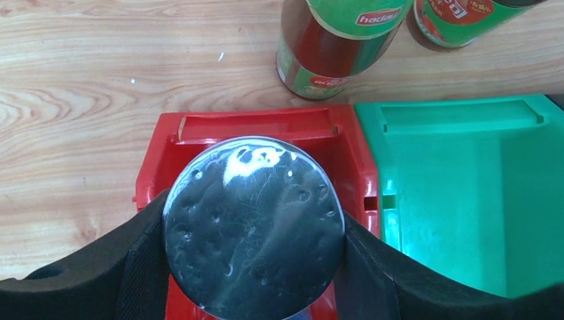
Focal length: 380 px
Q: Distance between the red bin at pixel (256, 124) and the point at (60, 203) please
Don't guess: give "not visible" if it isn't shown.
A: 15.3 centimetres
Q: What depth would a depth sensor at the camera report for the point at (551, 181)?
A: 22.4 centimetres
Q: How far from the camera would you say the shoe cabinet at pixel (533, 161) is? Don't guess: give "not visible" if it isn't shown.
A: not visible
Q: What's the depth to the point at (6, 107)?
A: 25.7 centimetres
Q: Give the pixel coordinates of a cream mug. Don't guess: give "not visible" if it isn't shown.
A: not visible
